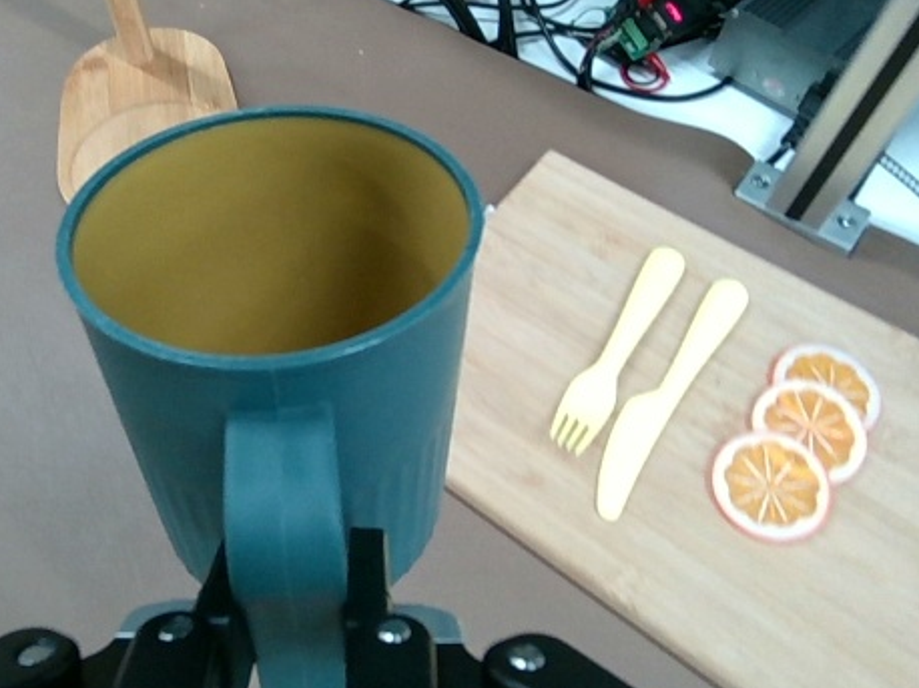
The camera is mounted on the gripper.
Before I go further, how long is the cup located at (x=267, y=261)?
Approximately 11.0 cm

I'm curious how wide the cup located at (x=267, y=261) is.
Approximately 6.6 cm

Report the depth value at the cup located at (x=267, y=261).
Approximately 19.2 cm

